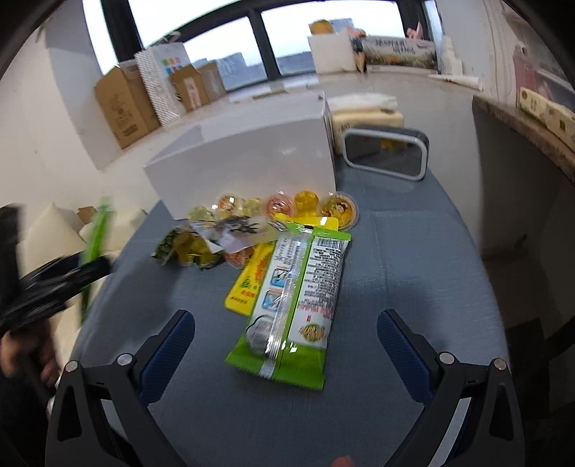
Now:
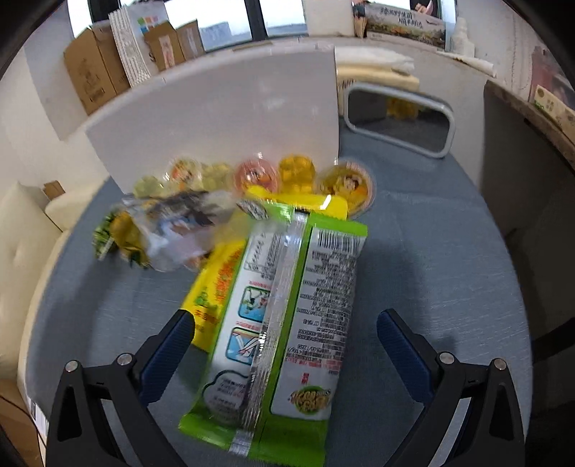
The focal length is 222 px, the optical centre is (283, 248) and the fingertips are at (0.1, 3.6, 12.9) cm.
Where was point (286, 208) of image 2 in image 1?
[299, 225]
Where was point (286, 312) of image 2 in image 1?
[297, 281]
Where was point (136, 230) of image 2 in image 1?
[200, 241]
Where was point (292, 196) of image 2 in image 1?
[303, 218]
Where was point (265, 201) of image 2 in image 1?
[286, 221]
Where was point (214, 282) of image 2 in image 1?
[254, 272]
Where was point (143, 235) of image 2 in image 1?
[205, 244]
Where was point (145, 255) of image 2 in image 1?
[205, 258]
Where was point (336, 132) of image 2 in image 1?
[332, 173]
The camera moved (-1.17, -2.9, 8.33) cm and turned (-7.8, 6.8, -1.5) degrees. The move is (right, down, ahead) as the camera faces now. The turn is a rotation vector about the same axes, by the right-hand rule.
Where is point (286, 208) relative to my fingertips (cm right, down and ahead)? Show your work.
Same point in image 1: (299, 225)
Lens distortion: small
With the camera's turn undone = (299, 225) rotated by (7.8, -6.8, 1.5) degrees = (274, 194)
Disparity in y = 194 - 208 = -14 px
Pixels from centre = 194 - 248 = -54 px
Depth = (focal length * move down - pixels from centre * move ahead) / disparity = (222 * (-2.9) - (-54) * 8.33) / (-14) = (-643.8 - (-449.82)) / (-14) = -193.98 / (-14) = 13.9 cm
Right of the camera = (x - centre x) * depth / focal length = (286 - 283) * 13.9 / 222 = 0.2 cm
Down from the camera = (y - centre y) * depth / focal length = (208 - 248) * 13.9 / 222 = -2.5 cm
Offset = (right, down, depth) - fingertips = (0.2, -2.5, 13.9) - (0.1, 3.6, 12.9) = (0.1, -6.1, 1.0) cm
Would the fingertips close on that exact spot? no
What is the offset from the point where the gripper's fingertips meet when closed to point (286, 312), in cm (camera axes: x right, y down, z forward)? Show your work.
Same point in image 1: (297, 281)
Lens distortion: small
With the camera's turn undone = (297, 281) rotated by (7.8, -6.8, 1.5) degrees = (270, 251)
Disparity in y = 251 - 312 = -61 px
Pixels from centre = 251 - 248 = 3 px
Depth = (focal length * move down - pixels from centre * move ahead) / disparity = (222 * (-2.9) - 3 * 8.33) / (-61) = (-643.8 - 24.99) / (-61) = -668.79 / (-61) = 11.0 cm
Right of the camera = (x - centre x) * depth / focal length = (286 - 283) * 11.0 / 222 = 0.1 cm
Down from the camera = (y - centre y) * depth / focal length = (312 - 248) * 11.0 / 222 = 3.2 cm
Offset = (right, down, depth) - fingertips = (0.1, 3.2, 11.0) - (0.1, 3.6, 12.9) = (0.0, -0.4, -1.9) cm
Would the fingertips close on that exact spot? yes
